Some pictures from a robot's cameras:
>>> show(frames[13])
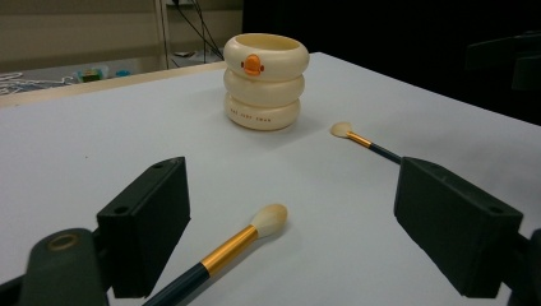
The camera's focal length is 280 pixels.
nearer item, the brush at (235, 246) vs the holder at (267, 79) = The brush
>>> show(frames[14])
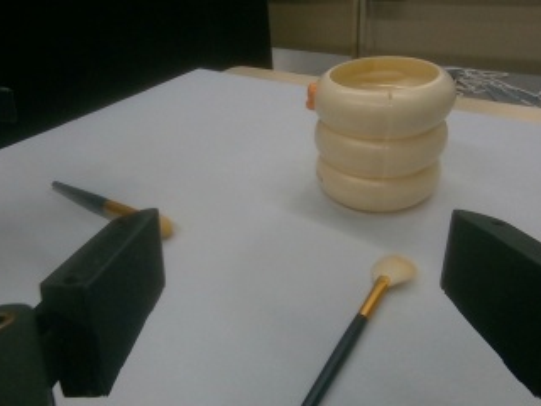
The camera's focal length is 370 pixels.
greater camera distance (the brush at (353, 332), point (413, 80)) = Point (413, 80)
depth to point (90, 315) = 2.5 inches
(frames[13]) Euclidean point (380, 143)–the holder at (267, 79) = 6.7 inches
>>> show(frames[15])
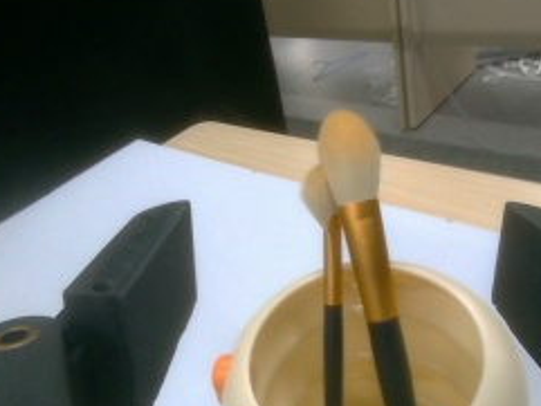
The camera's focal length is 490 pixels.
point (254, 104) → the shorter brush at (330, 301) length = 48.3 inches
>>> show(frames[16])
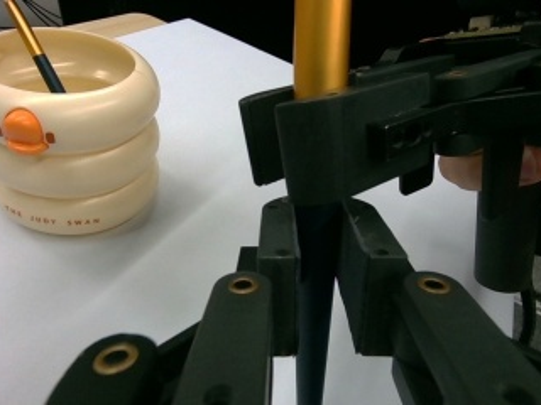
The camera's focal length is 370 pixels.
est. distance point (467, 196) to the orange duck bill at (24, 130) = 14.7 inches
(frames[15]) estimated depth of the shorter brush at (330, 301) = 7.5 inches
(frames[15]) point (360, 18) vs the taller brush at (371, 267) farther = Point (360, 18)
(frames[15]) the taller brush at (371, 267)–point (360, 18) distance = 68.4 inches
